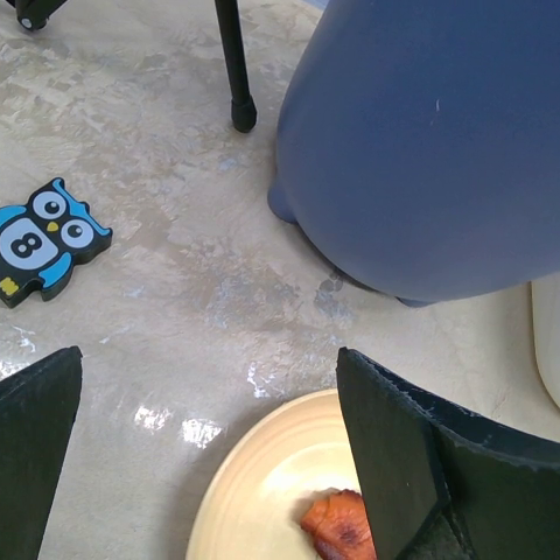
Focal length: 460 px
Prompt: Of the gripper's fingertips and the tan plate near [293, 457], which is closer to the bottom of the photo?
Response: the tan plate near [293, 457]

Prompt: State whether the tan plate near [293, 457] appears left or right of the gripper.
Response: right

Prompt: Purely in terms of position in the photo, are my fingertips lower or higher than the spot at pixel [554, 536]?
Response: higher

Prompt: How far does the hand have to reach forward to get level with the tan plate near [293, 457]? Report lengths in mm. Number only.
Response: 19

